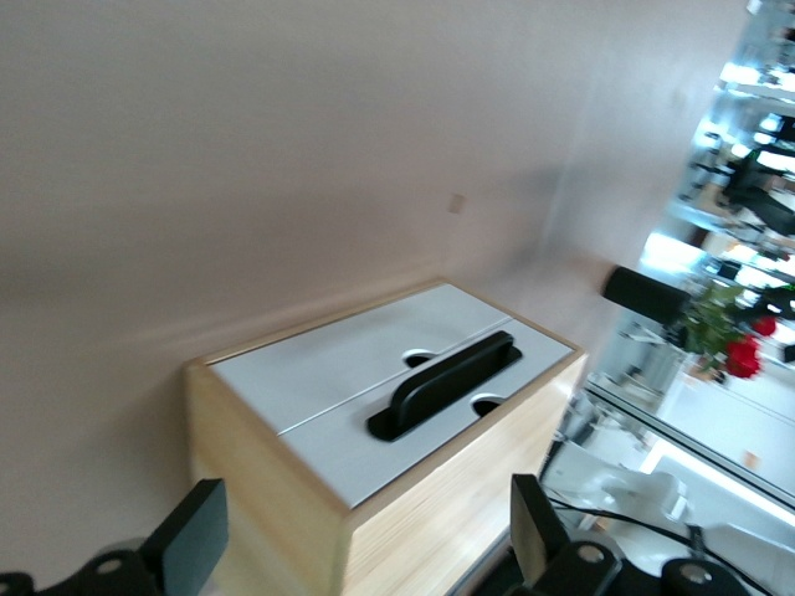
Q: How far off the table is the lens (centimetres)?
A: 32.4 centimetres
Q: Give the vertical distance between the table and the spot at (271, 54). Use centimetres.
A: 0.0 centimetres
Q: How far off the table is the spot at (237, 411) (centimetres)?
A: 7.6 centimetres
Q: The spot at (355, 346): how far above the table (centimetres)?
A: 5.9 centimetres
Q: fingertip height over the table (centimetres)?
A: 25.4 centimetres
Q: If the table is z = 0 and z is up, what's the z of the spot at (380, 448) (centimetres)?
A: 17.0 centimetres
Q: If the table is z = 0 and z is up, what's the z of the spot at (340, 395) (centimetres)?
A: 10.7 centimetres
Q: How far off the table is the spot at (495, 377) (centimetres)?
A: 17.2 centimetres
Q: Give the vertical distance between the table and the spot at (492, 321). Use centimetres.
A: 11.0 centimetres
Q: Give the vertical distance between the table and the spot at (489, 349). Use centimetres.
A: 16.2 centimetres
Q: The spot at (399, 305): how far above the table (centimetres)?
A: 2.5 centimetres
